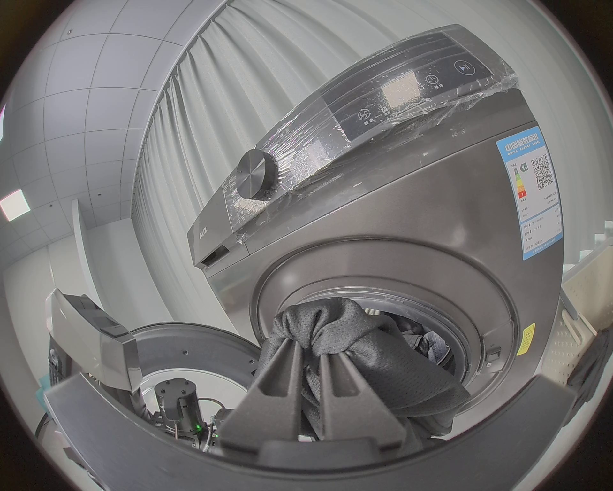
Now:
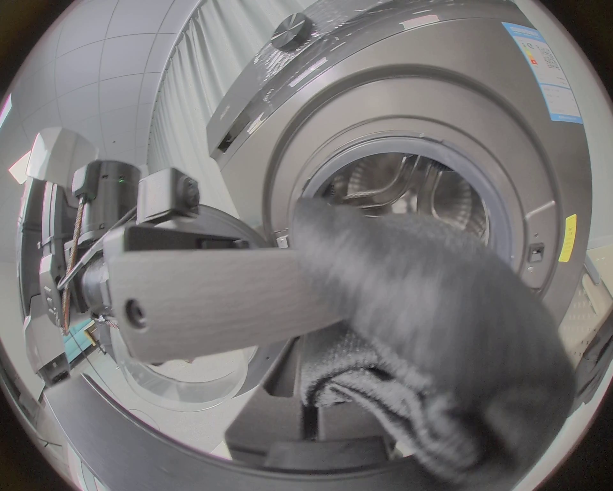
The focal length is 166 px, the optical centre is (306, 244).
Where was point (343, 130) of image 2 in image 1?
[315, 281]
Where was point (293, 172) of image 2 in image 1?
[275, 302]
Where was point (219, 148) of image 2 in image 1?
[203, 262]
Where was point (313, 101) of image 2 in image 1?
[284, 255]
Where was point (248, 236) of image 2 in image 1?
[242, 350]
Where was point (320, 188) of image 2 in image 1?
hidden
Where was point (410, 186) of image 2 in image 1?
hidden
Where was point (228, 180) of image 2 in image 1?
[215, 290]
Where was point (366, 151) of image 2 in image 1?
hidden
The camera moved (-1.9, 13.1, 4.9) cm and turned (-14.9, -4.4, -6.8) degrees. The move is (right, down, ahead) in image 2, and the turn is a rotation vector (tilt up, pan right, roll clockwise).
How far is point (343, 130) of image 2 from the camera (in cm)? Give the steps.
In image 1: (315, 281)
Lens distortion: too large to triangulate
Estimated depth ≈ 17.3 cm
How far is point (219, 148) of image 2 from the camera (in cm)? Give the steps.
In image 1: (203, 262)
Lens distortion: too large to triangulate
Estimated depth ≈ 29.5 cm
